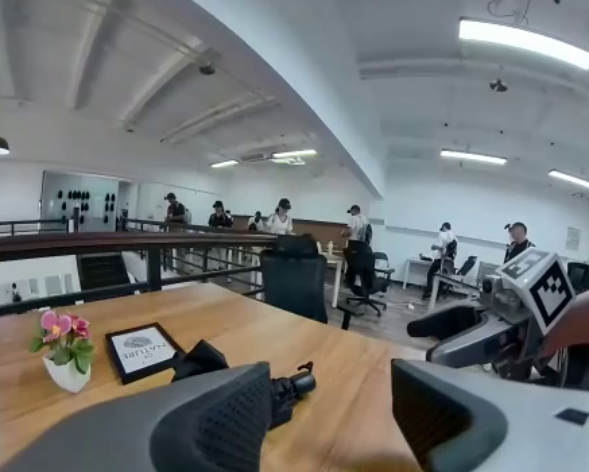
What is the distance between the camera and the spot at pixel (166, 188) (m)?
5.428 m from the camera.
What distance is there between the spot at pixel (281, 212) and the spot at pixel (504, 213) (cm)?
About 472.6 cm apart.
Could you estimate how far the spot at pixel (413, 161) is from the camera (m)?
That's 4.265 m.
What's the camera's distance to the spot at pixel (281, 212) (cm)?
The depth is 318.0 cm.
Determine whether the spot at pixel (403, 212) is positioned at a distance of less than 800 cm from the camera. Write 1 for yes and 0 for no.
1
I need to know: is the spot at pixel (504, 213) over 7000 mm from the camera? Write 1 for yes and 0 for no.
0
